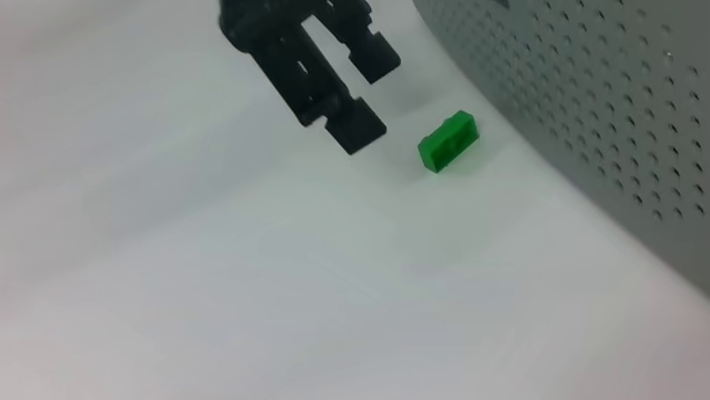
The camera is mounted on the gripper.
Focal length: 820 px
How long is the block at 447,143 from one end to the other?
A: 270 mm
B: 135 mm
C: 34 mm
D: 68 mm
C
